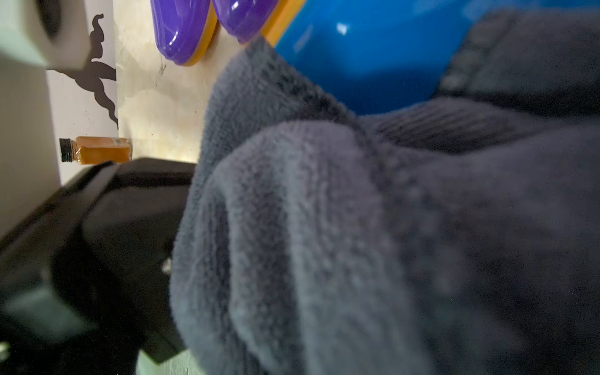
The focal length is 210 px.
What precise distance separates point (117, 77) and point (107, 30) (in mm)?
110

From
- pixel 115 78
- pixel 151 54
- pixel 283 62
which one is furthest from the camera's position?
pixel 115 78

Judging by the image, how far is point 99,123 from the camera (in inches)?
21.64

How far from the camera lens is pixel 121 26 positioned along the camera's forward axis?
1.530 feet

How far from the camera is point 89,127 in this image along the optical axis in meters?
0.54

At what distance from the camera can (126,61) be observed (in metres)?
0.46

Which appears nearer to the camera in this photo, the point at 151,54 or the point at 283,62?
the point at 283,62

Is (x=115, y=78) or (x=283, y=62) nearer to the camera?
(x=283, y=62)

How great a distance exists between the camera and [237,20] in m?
0.14

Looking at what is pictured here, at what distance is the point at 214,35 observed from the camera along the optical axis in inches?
9.12

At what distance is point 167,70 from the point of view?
1.054 ft

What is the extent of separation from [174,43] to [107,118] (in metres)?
0.51

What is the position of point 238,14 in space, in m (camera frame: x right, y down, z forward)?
(-0.036, -0.104, 0.140)

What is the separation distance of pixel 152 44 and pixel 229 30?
30.4 centimetres

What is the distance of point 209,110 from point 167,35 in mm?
217

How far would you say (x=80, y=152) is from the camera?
0.40 metres

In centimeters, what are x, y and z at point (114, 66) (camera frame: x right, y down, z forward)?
(-46.4, -27.9, 54.2)

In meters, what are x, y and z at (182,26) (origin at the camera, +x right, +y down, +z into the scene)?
(-0.105, -0.137, 0.199)

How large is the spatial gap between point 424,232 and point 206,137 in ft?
0.23

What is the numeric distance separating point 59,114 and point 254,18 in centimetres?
63.7

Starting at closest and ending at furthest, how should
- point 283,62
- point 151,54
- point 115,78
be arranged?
point 283,62 → point 151,54 → point 115,78

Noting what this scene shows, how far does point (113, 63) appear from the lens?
54.0 cm
